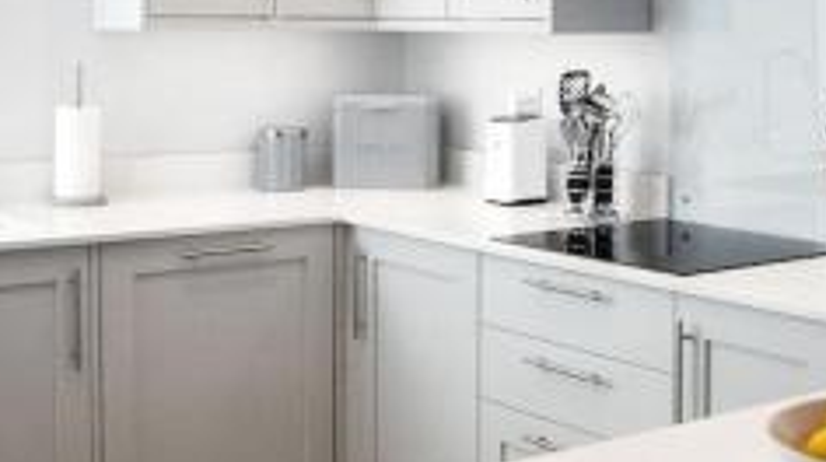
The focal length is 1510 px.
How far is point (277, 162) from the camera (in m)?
4.168
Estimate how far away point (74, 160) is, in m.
3.807
